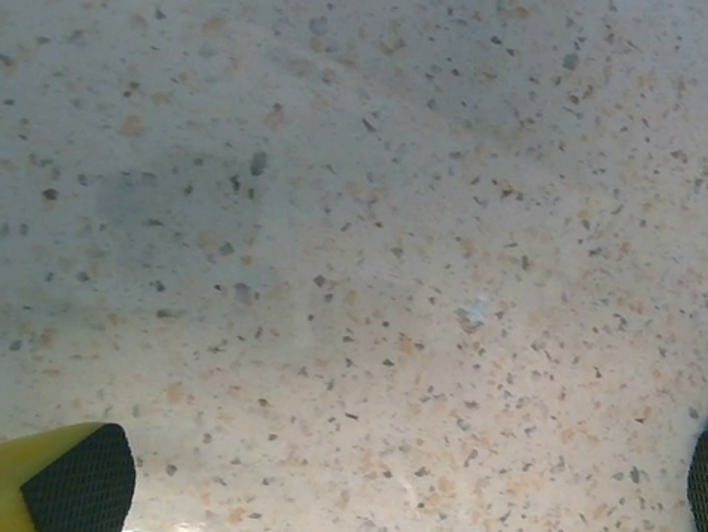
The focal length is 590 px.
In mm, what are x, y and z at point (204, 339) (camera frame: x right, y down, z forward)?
(-32, 16, 131)

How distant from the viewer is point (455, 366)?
0.147 m

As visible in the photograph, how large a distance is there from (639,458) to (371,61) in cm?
13.4

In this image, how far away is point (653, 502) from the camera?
0.168 metres

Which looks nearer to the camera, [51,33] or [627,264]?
[51,33]

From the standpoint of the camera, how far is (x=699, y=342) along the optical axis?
0.168m

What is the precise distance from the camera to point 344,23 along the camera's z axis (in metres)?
0.132

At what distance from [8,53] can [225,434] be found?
0.089 meters

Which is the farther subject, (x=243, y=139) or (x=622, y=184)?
(x=622, y=184)

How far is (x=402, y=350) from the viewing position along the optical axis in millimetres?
143

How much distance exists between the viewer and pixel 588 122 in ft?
0.494

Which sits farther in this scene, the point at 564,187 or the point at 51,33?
the point at 564,187

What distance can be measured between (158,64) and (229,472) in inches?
3.53

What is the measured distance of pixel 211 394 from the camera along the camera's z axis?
0.132 metres

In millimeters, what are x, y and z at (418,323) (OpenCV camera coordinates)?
(16, 14, 144)

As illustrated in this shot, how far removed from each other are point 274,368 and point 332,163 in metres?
0.048

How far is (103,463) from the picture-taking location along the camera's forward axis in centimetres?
9.2

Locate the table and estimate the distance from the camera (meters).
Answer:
(372, 106), 0.135 meters
